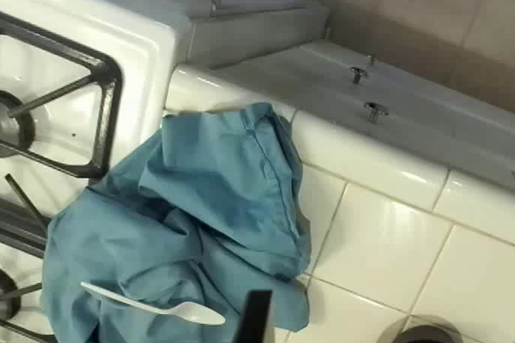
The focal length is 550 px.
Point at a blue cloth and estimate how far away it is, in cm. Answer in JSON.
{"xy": [213, 192], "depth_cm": 53.4}
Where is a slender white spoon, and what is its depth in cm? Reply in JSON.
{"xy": [191, 312], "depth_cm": 55.2}
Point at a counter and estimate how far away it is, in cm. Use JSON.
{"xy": [386, 246], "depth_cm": 57.3}
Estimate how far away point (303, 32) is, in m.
1.15
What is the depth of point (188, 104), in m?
0.54
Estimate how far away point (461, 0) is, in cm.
141.3
